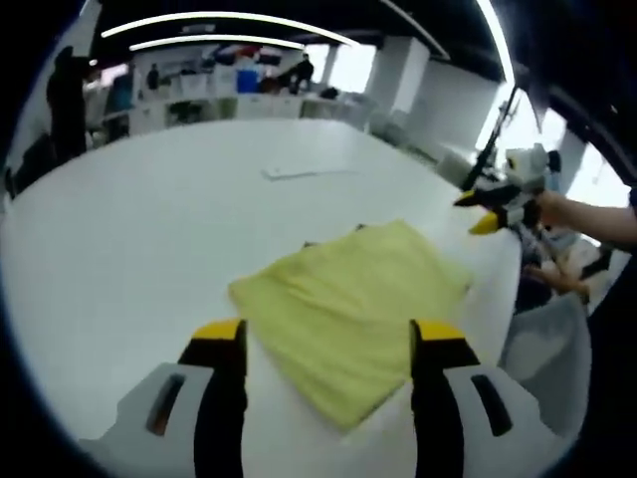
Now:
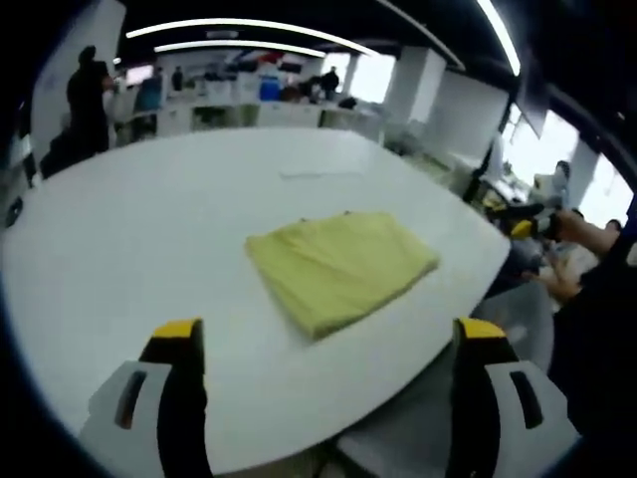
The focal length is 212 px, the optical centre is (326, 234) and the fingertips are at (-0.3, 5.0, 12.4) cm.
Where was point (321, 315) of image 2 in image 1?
[353, 395]
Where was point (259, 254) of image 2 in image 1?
[250, 307]
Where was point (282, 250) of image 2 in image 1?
[281, 296]
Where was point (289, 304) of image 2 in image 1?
[305, 385]
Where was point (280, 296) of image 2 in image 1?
[290, 375]
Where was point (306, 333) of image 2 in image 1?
[335, 424]
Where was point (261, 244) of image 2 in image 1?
[251, 289]
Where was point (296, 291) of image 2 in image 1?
[312, 365]
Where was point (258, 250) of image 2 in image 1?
[248, 300]
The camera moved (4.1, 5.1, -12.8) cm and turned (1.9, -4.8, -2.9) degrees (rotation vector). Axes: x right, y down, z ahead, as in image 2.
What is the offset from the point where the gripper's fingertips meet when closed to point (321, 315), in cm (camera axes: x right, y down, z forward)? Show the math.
In image 1: (353, 395)
Lens distortion: too large to triangulate
Depth ≈ 28.5 cm
Right of the camera ≈ -0.6 cm
Down from the camera ≈ 11.4 cm
Offset = (right, down, depth) − fingertips = (-0.6, 11.4, 28.5) − (-0.3, 5.0, 12.4) = (-0.3, 6.4, 16.1) cm
Would closing now pinch that exact spot? no
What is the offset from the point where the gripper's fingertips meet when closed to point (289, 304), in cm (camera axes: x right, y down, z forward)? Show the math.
In image 1: (305, 385)
Lens distortion: too large to triangulate
Depth ≈ 28.9 cm
Right of the camera ≈ -5.4 cm
Down from the camera ≈ 10.0 cm
Offset = (right, down, depth) − fingertips = (-5.4, 10.0, 28.9) − (-0.3, 5.0, 12.4) = (-5.1, 5.0, 16.5) cm
Would closing now pinch that exact spot? no
